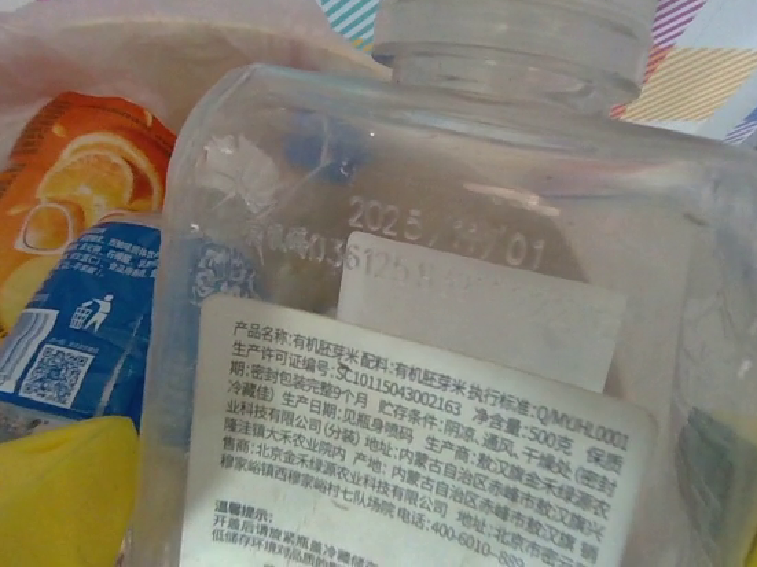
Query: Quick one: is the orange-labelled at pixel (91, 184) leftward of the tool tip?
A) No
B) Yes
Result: B
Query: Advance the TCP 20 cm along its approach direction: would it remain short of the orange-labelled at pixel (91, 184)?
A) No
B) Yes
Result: A
